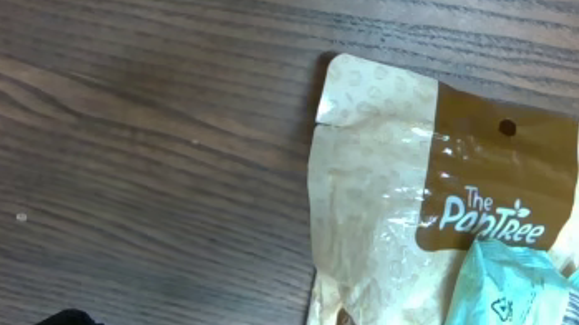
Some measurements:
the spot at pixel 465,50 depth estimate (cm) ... 21.6
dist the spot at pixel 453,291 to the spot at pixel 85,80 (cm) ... 16.3
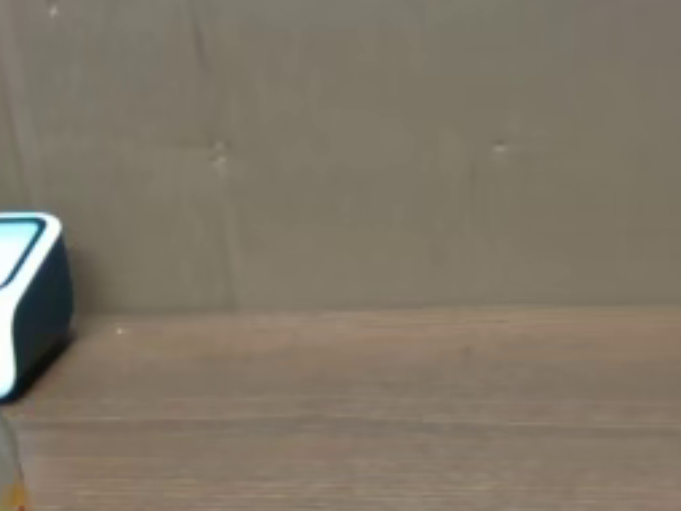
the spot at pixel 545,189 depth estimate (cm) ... 59.5
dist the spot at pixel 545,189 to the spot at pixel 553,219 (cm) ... 2.2
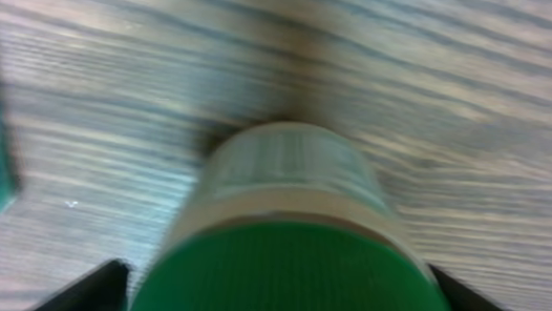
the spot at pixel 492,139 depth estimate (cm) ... 11.6
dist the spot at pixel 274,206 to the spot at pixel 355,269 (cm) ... 2.0
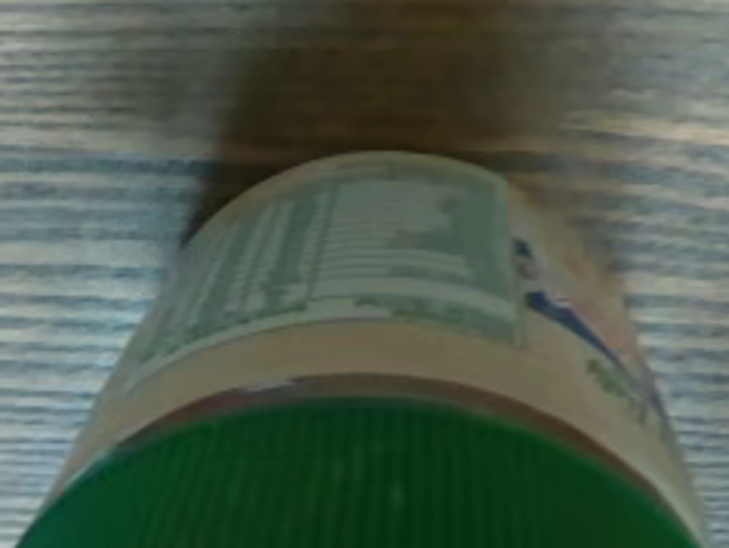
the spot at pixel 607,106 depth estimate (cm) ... 12.9
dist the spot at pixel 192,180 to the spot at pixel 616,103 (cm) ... 5.8
